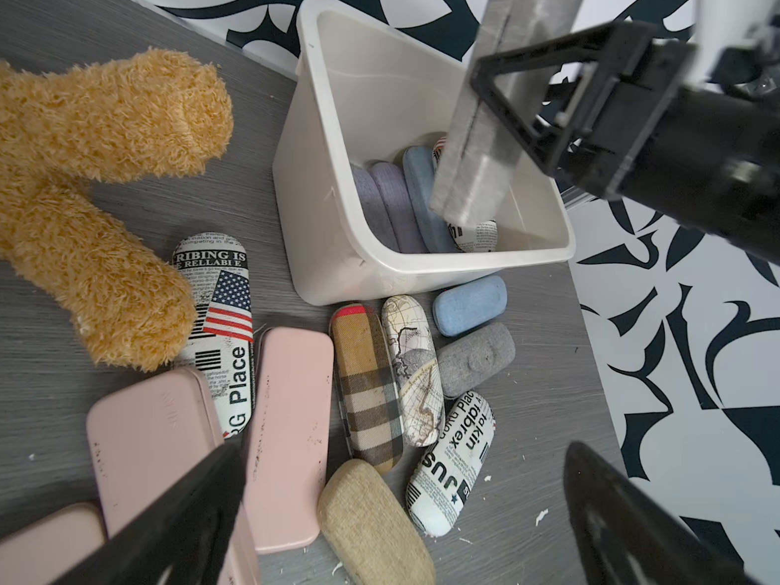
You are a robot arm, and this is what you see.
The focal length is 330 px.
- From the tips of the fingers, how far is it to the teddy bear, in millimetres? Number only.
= 284
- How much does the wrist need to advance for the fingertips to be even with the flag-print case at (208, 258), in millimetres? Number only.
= 201
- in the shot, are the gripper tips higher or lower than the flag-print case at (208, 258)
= lower
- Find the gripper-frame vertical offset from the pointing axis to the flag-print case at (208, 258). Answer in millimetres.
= 30 down
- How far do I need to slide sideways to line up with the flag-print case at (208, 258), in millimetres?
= 161 to the left
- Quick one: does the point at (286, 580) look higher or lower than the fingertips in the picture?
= lower
